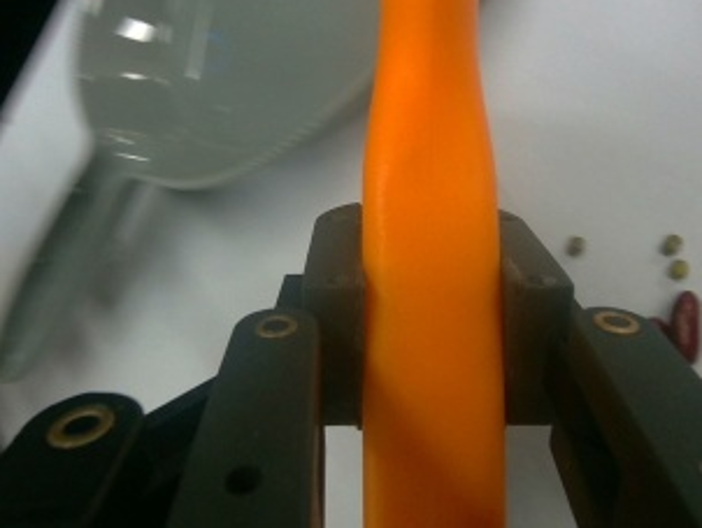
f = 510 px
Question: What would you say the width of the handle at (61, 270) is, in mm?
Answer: 23

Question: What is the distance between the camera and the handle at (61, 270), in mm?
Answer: 197

